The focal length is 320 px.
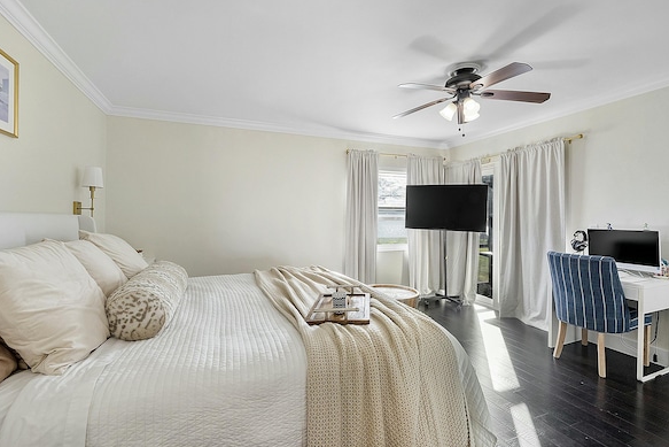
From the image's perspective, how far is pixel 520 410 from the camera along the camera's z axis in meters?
2.10

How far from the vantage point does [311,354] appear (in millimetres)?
1352

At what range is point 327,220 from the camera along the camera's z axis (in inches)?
179

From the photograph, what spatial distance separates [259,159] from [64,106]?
77.5 inches

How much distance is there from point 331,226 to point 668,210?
137 inches

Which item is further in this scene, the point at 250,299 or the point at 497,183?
the point at 497,183

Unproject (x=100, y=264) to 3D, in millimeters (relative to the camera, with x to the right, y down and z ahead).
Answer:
(-1275, 225, 1789)

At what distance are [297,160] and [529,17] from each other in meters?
3.00

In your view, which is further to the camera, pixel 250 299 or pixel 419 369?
pixel 250 299

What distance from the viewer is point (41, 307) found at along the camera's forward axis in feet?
4.02

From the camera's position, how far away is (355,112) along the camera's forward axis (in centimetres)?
371

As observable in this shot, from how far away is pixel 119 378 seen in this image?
3.76ft

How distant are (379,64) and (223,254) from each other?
2.81 m

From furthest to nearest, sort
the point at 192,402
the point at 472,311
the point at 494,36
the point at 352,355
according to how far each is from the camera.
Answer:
the point at 472,311 > the point at 494,36 > the point at 352,355 > the point at 192,402

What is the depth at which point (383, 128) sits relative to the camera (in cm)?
436

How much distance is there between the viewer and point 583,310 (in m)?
2.69

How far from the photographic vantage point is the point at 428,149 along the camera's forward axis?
17.2 ft

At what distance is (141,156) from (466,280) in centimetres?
463

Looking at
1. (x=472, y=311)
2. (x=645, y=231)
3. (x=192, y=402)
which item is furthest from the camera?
(x=472, y=311)

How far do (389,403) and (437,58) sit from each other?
2.35 m

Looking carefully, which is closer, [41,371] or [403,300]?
[41,371]

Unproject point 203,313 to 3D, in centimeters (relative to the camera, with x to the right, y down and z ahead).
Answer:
(-77, 53, 193)

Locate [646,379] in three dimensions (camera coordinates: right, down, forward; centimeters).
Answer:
(248, 124, 249)
